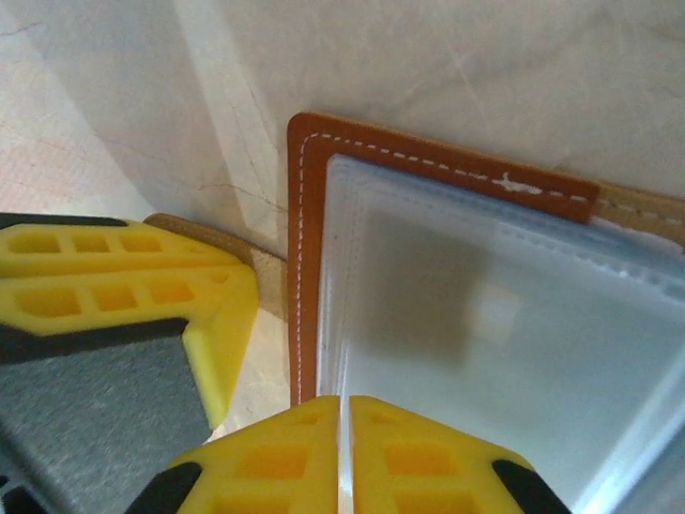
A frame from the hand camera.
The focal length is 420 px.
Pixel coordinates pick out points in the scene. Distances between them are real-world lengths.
range the spot at (429,61) to the spot at (561,271) - 4.0 cm
the spot at (298,287) depth (from camera) - 10.8 cm
the spot at (307,105) distance from viewpoint - 8.8 cm
camera-to-spot at (561,271) distance - 6.2 cm
point-to-point distance the spot at (107,190)–the spot at (337,300) - 10.8 cm
